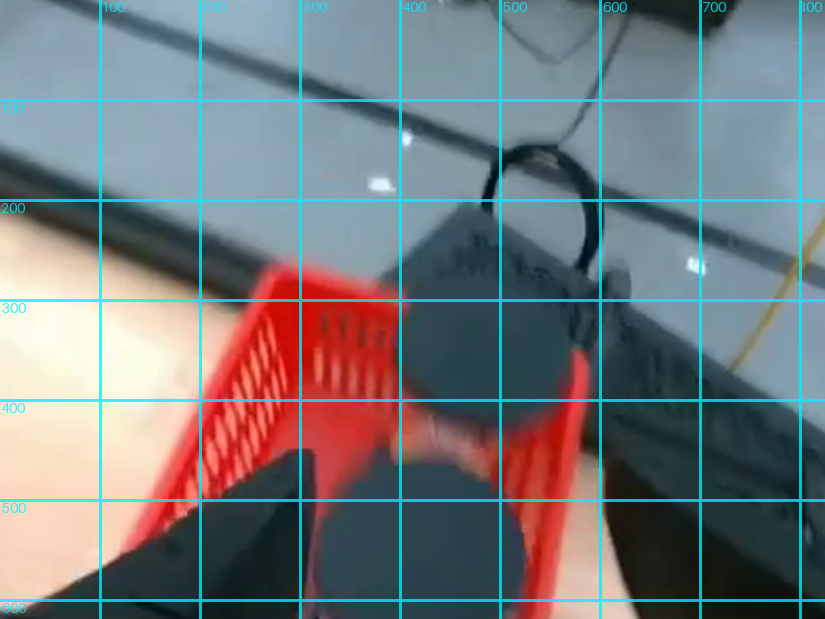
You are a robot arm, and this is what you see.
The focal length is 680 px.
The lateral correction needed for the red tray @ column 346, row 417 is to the left.
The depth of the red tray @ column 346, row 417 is 0.26 m.
